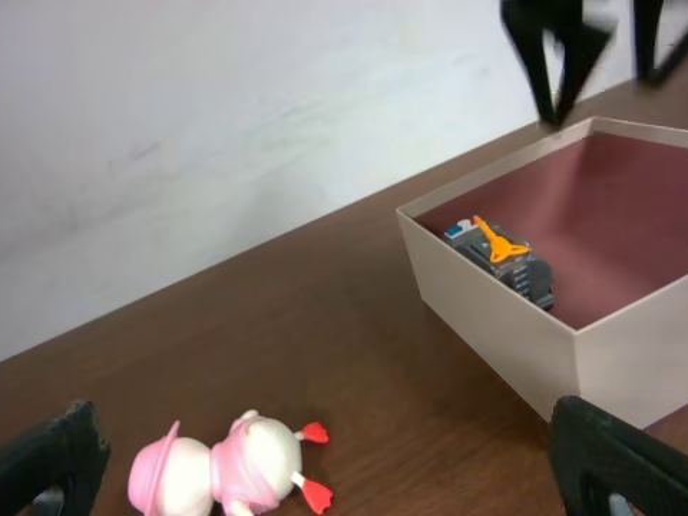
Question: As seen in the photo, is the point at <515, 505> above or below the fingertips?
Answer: below

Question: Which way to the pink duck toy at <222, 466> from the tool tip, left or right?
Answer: left

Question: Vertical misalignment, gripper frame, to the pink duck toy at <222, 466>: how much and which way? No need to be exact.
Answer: down by 16 cm

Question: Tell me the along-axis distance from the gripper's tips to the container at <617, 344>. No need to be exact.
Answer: 11 cm

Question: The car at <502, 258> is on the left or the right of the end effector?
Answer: right

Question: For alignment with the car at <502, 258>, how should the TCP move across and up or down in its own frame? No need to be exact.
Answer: right by 11 cm; down by 6 cm

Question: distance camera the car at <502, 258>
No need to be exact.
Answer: 31 cm

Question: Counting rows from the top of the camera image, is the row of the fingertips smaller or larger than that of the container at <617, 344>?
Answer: larger

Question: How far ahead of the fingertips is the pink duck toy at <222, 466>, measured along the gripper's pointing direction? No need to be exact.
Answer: 13 cm

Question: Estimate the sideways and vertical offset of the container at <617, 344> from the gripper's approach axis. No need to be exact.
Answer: right by 14 cm; down by 6 cm

